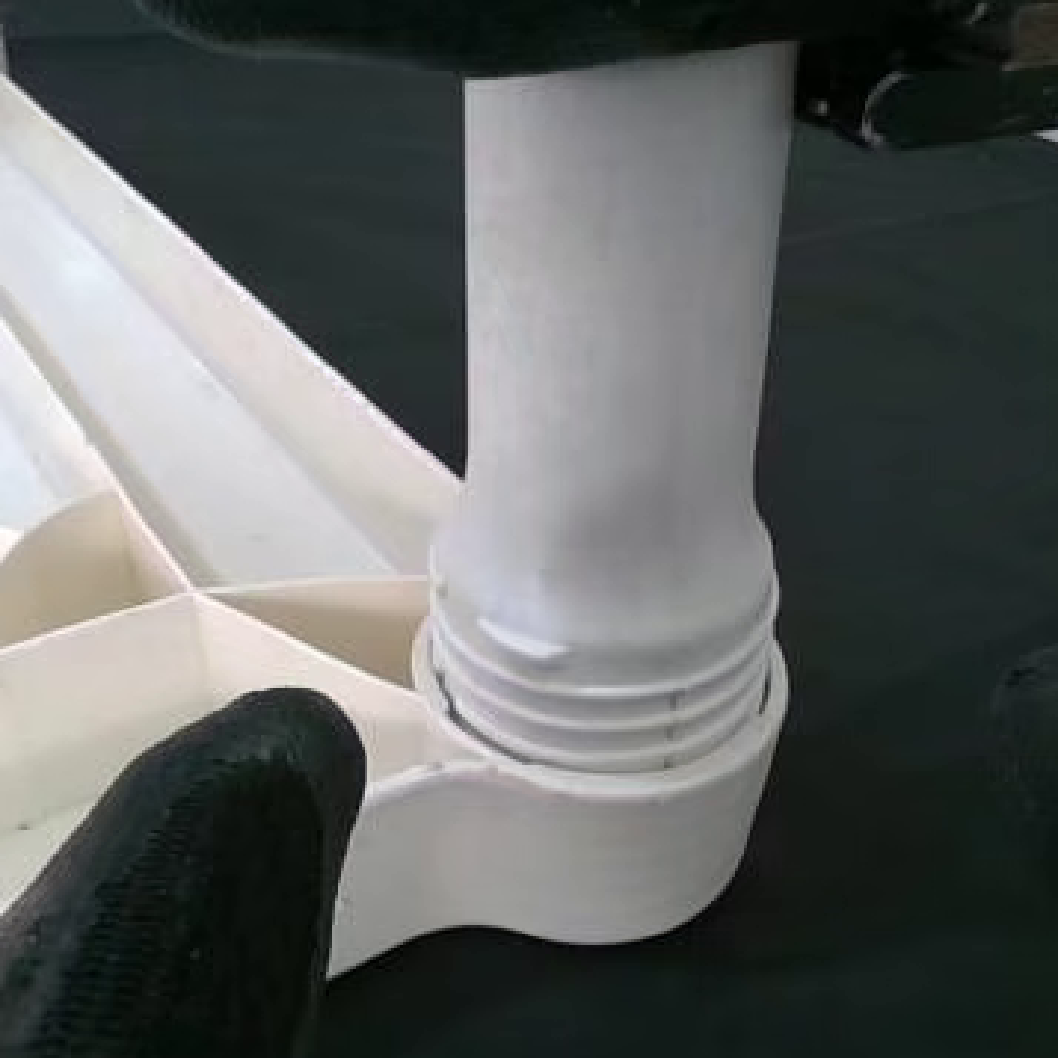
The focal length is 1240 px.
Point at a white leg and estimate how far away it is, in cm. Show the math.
Pixel: (603, 623)
Opposite edges: (471, 402), (758, 412)
Apparent span = √((758 − 471)² + (412 − 402)²) = 287 px
True span ≈ 3.7 cm
Depth = focal length × true span ÷ apparent span = 1240 × 3.7 ÷ 287 = 16.0 cm
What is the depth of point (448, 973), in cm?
20.2
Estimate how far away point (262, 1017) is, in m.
0.08
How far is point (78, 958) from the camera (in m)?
0.06
